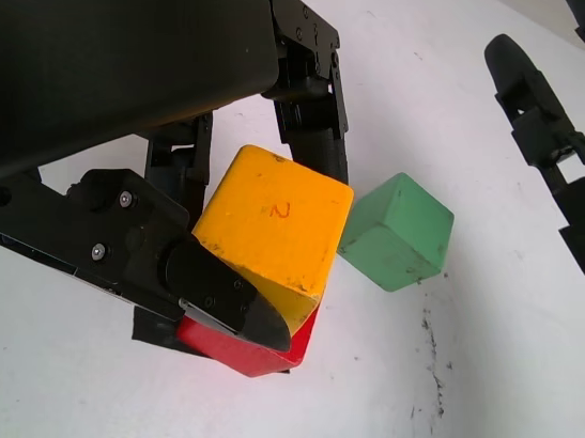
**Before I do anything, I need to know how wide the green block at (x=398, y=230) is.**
about 2.7 inches

